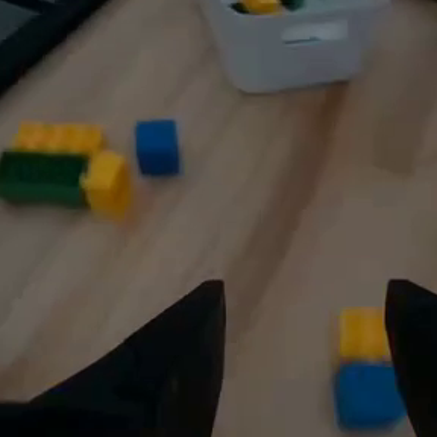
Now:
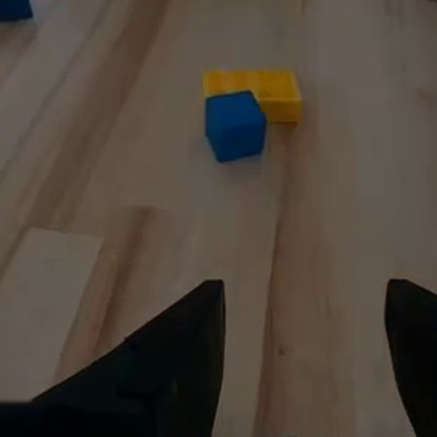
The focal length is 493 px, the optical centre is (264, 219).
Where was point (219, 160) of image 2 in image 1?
[343, 429]
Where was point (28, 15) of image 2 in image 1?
[179, 173]
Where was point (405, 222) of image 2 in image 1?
out of view
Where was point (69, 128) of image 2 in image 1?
hidden
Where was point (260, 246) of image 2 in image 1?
out of view
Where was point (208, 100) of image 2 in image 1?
[346, 369]
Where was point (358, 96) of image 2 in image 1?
out of view
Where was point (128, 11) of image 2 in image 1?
[278, 178]
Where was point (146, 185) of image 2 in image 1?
out of view
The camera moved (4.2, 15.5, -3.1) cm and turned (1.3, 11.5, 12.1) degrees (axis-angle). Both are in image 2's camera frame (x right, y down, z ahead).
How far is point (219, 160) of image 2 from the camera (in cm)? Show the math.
Same point in image 1: (343, 429)
Lens distortion: small
With the camera's turn undone = (343, 429) rotated by (-1.3, -11.5, -12.1) degrees = (287, 427)
Parallax in y = 427 - 160 = 267 px
Pixels from centre = 427 - 219 = 208 px
Depth = (focal length * move down - pixels from centre * move ahead) / parallax = (493 * 15.5 - 208 * (-3.1)) / 267 = (7641.5 - (-644.8)) / 267 = 8286.3 / 267 = 31.0 cm
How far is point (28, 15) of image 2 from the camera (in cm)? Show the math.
Same point in image 1: (179, 173)
Lens distortion: small
With the camera's turn undone = (179, 173) rotated by (-1.3, -11.5, -12.1) degrees = (66, 213)
Parallax in y = 213 - 15 = 198 px
Pixels from centre = 213 - 219 = -6 px
Depth = (focal length * move down - pixels from centre * move ahead) / parallax = (493 * 15.5 - (-6) * (-3.1)) / 198 = (7641.5 - 18.6) / 198 = 7622.9 / 198 = 38.5 cm
